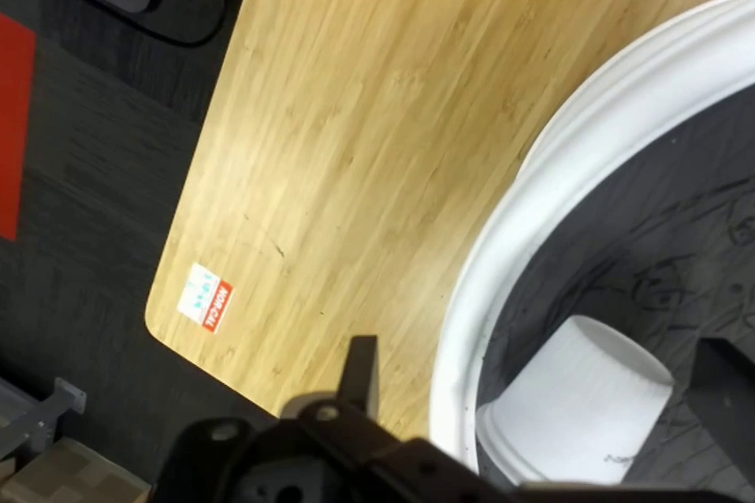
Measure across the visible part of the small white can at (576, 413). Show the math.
True size ≈ 3.9 cm
Edges: (527, 364), (630, 465)
Apparent size = √((630 − 527)² + (465 − 364)²) = 144 px
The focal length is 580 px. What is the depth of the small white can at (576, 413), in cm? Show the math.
Depth = focal length × true size ÷ apparent size = 580 × 3.9 ÷ 144 = 15.7 cm
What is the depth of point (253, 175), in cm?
39.7
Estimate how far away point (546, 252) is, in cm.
17.3
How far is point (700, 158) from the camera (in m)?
0.155
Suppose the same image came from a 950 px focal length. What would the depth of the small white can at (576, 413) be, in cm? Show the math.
Depth = focal length × true size ÷ apparent size = 950 × 3.9 ÷ 144 = 25.7 cm
